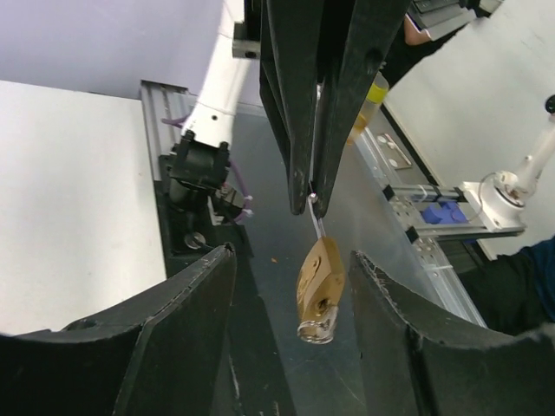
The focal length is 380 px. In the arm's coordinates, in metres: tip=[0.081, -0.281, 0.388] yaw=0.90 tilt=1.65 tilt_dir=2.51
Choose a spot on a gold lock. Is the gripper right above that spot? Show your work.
Gold lock: at (322, 277)
Spot straight below the gripper: below the picture
Offset right in the picture ≈ 0.021 m
Offset up in the picture ≈ 0.004 m
Picture right, in the arm's axes = (cos(yaw), sin(yaw)) = (cos(0.90), sin(0.90)) = (0.622, 0.783)
Picture up, in the arm's axes = (-sin(yaw), cos(yaw)) = (-0.783, 0.622)
Move = offset right × picture right + offset up × picture up = 0.021 × (0.622, 0.783) + 0.004 × (-0.783, 0.622) = (0.010, 0.019) m
New position = tip + move = (0.081, -0.281) + (0.010, 0.019) = (0.091, -0.262) m
Distance to move = √(0.010² + 0.019²) = 0.021 m
Lined up (within 0.02 m)? 0.021 ≥ 0.02, so no
